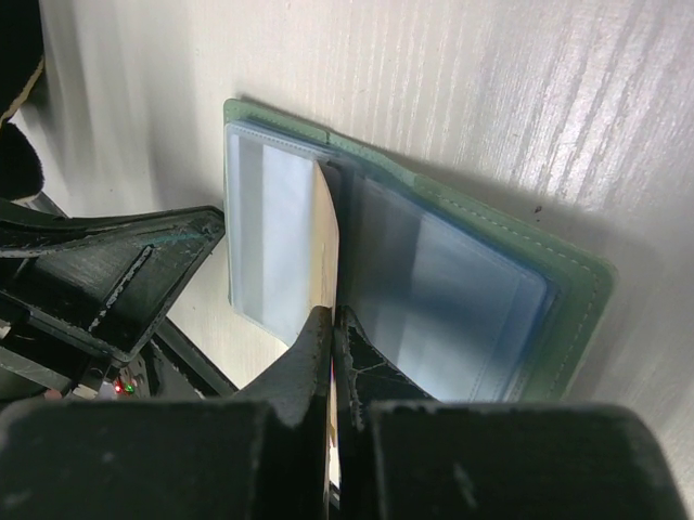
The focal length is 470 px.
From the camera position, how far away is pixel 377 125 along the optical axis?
0.476ft

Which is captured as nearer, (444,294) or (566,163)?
(566,163)

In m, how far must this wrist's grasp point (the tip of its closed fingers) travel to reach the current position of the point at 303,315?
0.05

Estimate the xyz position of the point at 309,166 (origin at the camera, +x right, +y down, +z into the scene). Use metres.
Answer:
(-0.013, -0.032, 0.162)

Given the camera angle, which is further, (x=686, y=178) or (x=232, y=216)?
(x=232, y=216)

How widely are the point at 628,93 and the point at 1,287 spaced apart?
0.23 meters

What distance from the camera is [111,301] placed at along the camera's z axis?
8.44 inches

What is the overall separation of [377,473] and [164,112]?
25.2 cm

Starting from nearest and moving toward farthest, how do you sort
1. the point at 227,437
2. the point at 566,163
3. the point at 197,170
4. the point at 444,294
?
the point at 227,437
the point at 566,163
the point at 444,294
the point at 197,170

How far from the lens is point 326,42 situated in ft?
0.49

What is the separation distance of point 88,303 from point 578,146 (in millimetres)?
210

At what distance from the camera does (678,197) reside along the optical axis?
0.10m

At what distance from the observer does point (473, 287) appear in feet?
0.42

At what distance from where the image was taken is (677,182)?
0.310 ft

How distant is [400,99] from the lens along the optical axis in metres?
0.14

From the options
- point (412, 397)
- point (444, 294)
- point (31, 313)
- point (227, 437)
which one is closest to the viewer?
point (227, 437)

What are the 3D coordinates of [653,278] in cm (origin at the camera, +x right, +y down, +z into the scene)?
(6.7, 0.4, 10.3)

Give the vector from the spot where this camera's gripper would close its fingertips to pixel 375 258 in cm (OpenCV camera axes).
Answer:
(1.4, -1.8, 0.3)

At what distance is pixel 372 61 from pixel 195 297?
0.20m

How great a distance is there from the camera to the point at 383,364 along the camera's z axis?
9.5 centimetres

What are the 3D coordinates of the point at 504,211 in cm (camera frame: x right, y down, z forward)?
(4.1, -1.3, 12.3)

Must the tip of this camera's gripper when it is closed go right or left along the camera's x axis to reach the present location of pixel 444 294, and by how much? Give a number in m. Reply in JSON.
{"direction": "right", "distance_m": 0.033}

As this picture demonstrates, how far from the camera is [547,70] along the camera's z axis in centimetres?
10.6

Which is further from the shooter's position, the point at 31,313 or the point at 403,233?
the point at 31,313

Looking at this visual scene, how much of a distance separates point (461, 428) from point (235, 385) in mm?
272

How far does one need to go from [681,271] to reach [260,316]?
0.16m

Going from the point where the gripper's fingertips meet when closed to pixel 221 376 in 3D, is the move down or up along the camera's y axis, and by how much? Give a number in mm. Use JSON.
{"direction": "down", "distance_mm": 59}
